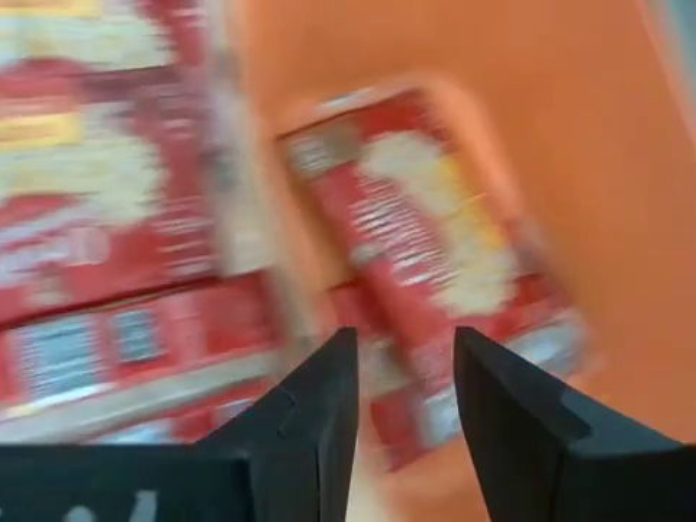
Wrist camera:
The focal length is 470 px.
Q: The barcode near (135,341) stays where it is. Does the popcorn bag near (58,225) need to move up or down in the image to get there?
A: down
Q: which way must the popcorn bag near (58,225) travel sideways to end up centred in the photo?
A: right
